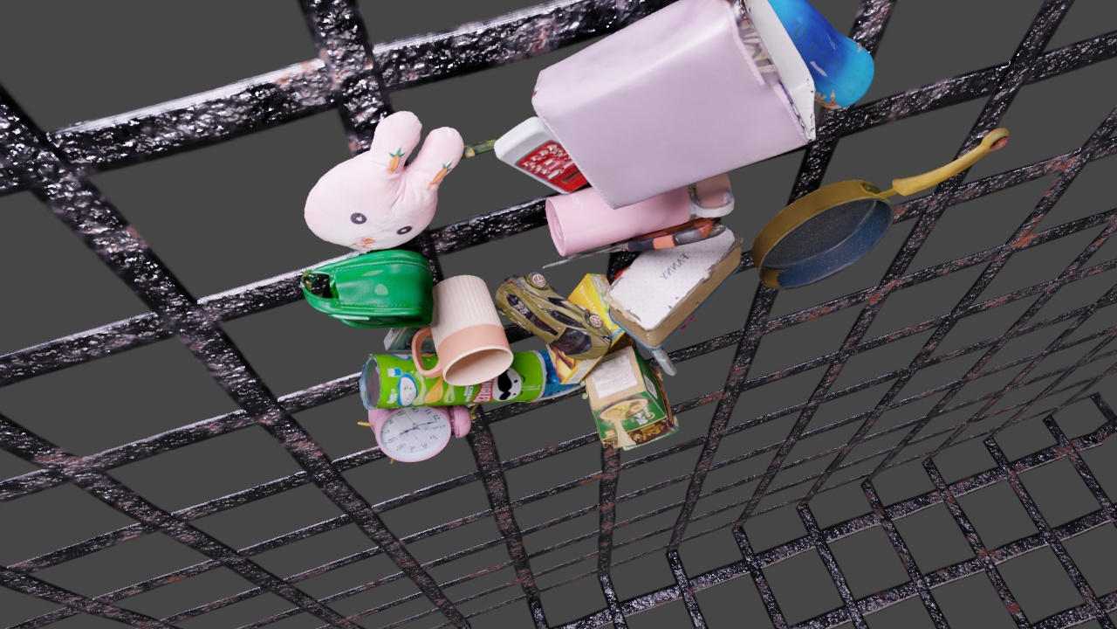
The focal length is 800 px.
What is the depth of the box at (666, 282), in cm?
96.8
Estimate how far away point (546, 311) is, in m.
0.97
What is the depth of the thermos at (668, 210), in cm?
87.1
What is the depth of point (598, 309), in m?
1.05
